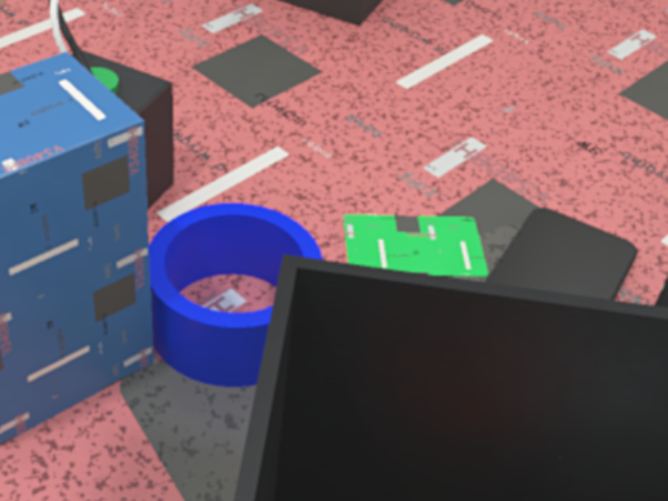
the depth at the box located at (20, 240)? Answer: 0.444 metres.
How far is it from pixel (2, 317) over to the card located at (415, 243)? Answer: About 0.278 metres, straight-line.
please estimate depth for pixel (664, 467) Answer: Approximately 0.445 metres.
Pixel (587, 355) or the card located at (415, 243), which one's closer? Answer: Pixel (587, 355).
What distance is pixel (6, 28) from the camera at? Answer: 0.790 metres from the camera.
